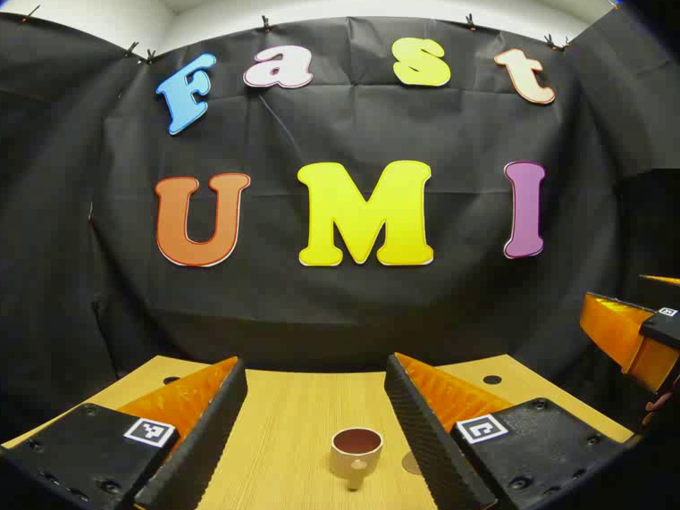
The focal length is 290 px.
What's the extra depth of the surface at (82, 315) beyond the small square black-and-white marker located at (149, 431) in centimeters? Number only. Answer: 51.1
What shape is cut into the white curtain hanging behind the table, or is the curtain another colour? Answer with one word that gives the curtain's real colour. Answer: Black
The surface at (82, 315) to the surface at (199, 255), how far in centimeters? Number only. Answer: 45.0
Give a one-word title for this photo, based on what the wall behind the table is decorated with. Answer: Letters
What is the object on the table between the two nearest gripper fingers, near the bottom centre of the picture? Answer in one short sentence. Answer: It is a light-coloured cup with a dark reddish-brown inside.
